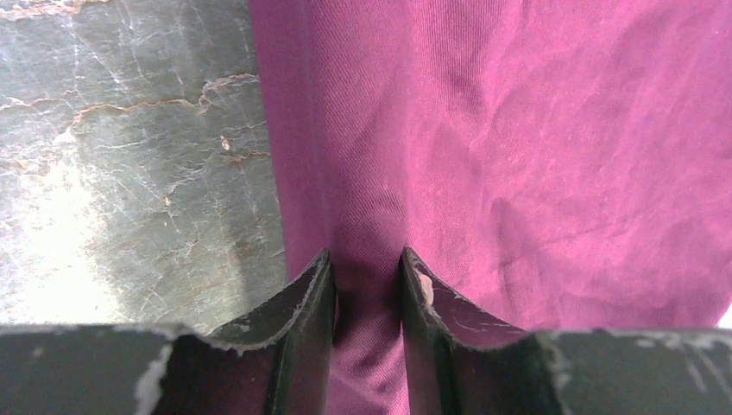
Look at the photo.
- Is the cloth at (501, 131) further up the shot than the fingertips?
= yes
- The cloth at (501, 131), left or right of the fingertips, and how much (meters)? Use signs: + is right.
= +0.069
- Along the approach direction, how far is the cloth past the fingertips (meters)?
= 0.071
